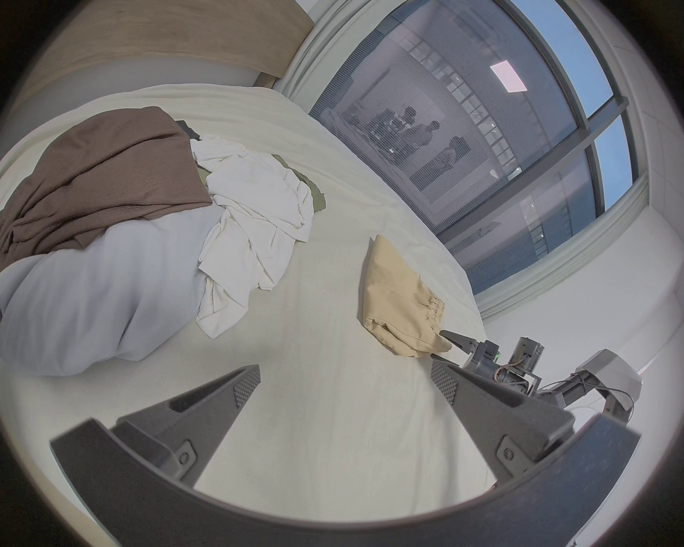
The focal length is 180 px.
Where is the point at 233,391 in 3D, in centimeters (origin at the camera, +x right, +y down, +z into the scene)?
(-4.8, 5.2, 6.6)

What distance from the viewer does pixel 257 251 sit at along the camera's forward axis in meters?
0.205

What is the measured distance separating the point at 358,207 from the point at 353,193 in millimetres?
63

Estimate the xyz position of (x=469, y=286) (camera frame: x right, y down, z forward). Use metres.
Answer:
(0.822, 0.083, 1.033)

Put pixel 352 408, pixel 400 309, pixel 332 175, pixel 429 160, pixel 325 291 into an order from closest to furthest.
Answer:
pixel 352 408
pixel 325 291
pixel 400 309
pixel 332 175
pixel 429 160

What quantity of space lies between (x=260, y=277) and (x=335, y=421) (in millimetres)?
196

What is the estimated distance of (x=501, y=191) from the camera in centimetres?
86.9

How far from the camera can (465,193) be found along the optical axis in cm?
98.0

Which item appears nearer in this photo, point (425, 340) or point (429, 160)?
point (425, 340)

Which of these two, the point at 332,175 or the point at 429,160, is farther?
the point at 429,160

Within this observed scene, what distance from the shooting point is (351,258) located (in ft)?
1.199

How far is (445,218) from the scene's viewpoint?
114.5 centimetres

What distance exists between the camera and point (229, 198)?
206 mm

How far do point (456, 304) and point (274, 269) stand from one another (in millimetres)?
726

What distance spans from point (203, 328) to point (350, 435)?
0.697ft

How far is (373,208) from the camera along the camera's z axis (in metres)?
0.572

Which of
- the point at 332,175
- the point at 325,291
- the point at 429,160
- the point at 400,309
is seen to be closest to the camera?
the point at 325,291

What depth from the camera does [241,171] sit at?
0.238m

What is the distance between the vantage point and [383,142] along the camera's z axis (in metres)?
0.957

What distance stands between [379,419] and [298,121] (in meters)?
0.941

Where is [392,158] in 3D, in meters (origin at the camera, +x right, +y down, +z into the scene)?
(0.317, -0.717, 1.009)

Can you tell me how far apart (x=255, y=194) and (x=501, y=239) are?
1515mm

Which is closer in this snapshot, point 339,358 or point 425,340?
point 339,358
